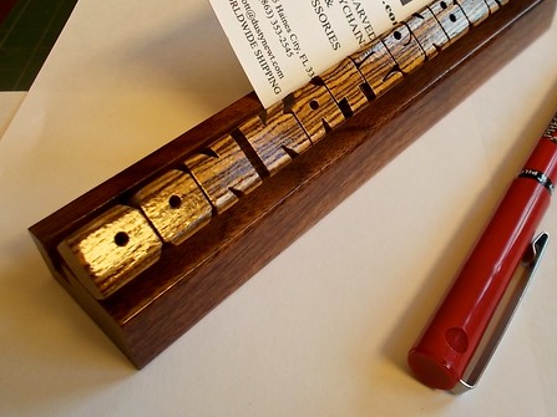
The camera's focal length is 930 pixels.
What would a ruler say the metal pen clip is, lengthwise? Answer in cm. Round it. Answer in a sentence. -> The object referred to as the metal pen clip is roughly 4 cm long.
Is the carved wooden letter block seen at <223, 172> small enough across to fit a 4 cm opening? Answer yes or no. -> Yes.
What is the true 3D distance from the carved wooden letter block seen at <223, 172> to the gold gilded letter block seen at <111, 250>? Answer in cm. Round it. Answer in a sentence. -> The distance of the carved wooden letter block seen at <223, 172> from the gold gilded letter block seen at <111, 250> is about 3 cm.
